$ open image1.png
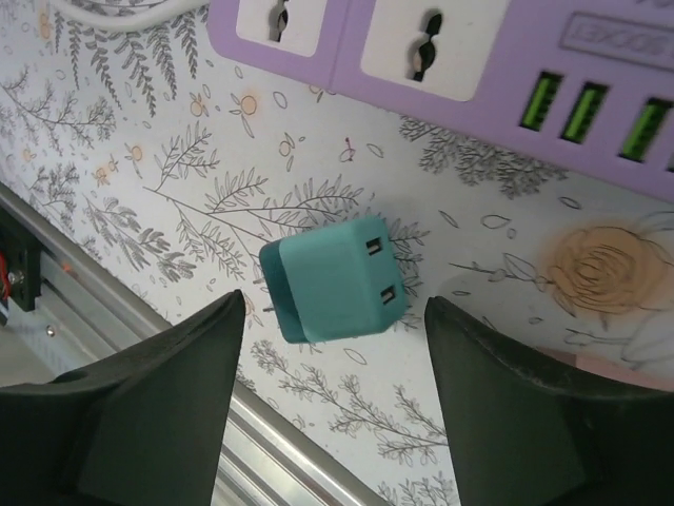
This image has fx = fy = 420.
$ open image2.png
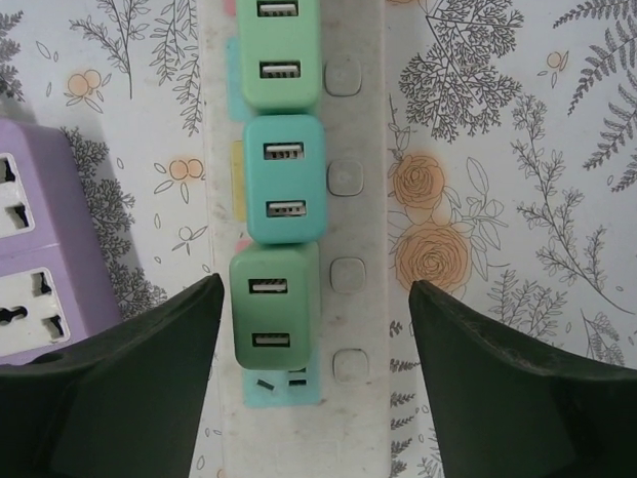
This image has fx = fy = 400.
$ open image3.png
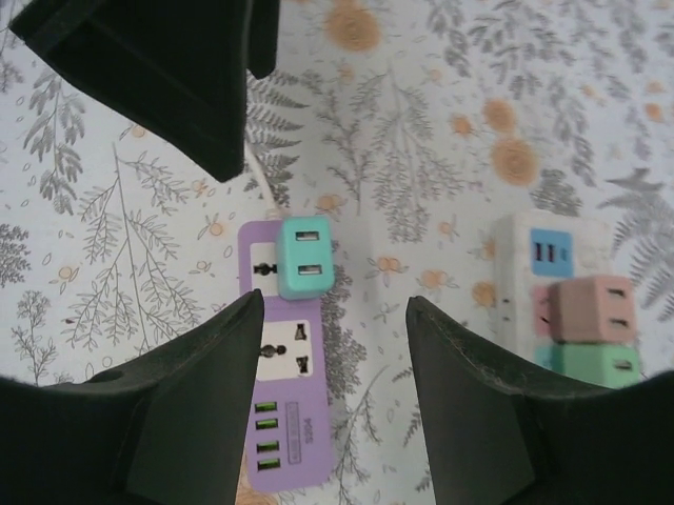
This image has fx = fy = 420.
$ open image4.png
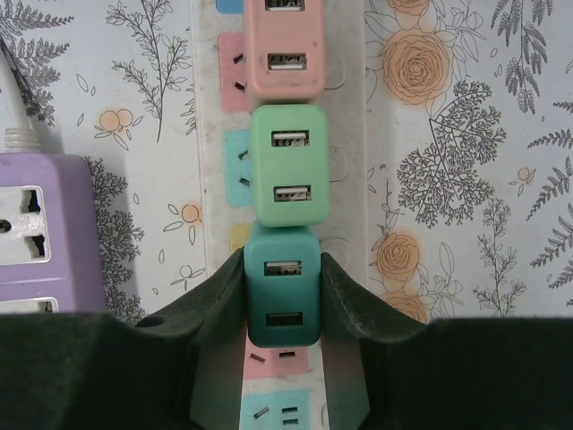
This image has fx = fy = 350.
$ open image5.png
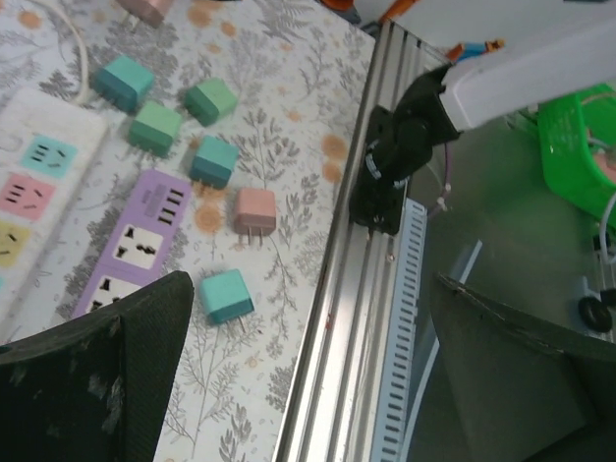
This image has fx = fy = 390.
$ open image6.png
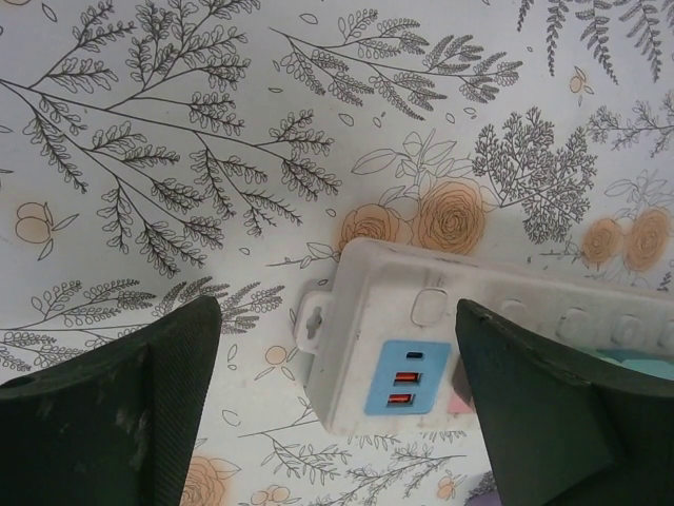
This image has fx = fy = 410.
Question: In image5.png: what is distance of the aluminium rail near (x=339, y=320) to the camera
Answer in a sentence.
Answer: I'd estimate 17.0 inches.

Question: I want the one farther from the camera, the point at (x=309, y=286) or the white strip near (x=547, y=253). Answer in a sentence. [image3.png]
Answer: The white strip near (x=547, y=253) is farther.

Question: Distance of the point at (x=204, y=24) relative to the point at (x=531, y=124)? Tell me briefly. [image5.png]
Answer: Best guess: 25.2 inches.

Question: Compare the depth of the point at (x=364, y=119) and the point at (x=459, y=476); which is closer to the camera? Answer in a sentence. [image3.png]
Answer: I'd say the point at (x=459, y=476).

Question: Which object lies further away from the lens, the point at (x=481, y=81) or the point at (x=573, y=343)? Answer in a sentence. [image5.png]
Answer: The point at (x=481, y=81) is further.

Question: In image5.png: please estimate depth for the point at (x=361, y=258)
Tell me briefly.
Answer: Approximately 18.7 inches.

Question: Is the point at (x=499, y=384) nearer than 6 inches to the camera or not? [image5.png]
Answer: Yep.

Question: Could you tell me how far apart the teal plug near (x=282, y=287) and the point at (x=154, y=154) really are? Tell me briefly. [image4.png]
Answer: Best guess: 4.2 inches.

